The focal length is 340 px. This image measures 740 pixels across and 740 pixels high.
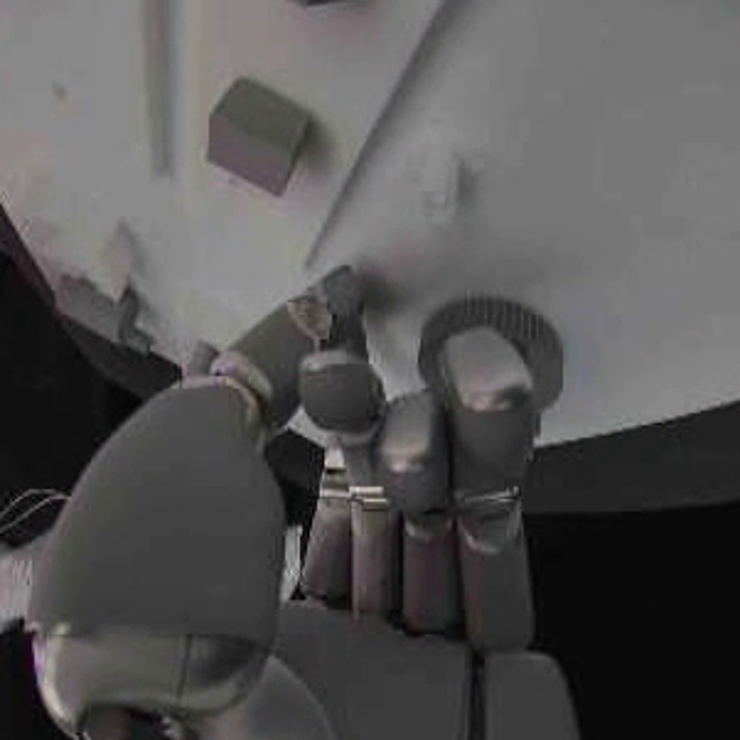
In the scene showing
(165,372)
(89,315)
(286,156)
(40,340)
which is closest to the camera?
(286,156)

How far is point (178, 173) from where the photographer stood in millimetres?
107

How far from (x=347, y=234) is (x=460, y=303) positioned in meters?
0.047

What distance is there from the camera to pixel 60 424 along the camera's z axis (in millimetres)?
880

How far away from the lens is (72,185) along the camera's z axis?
0.113 metres

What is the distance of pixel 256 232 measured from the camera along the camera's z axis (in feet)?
0.392

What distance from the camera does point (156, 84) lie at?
0.249 ft

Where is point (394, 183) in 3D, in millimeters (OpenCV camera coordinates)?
(9, -45, 97)

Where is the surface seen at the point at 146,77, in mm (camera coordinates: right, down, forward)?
(-61, -73, 70)

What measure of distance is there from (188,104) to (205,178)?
0.93 inches

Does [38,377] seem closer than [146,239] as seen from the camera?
No

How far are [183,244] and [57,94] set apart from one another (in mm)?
81

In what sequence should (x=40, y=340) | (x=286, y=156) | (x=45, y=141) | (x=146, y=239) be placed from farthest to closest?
(x=40, y=340)
(x=146, y=239)
(x=45, y=141)
(x=286, y=156)

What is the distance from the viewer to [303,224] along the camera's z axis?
0.108 m

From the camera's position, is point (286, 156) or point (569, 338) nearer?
point (286, 156)

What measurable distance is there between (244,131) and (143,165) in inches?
2.67

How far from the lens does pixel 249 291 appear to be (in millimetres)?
154

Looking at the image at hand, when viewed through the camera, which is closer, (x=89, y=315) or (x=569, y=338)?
(x=569, y=338)

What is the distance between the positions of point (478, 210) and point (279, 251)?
0.242 feet

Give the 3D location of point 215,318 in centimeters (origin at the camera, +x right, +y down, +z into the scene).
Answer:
(-8.8, -2.5, 17.6)

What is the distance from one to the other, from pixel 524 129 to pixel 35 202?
9.59 inches

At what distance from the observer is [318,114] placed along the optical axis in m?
0.076

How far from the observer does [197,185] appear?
4.24 inches
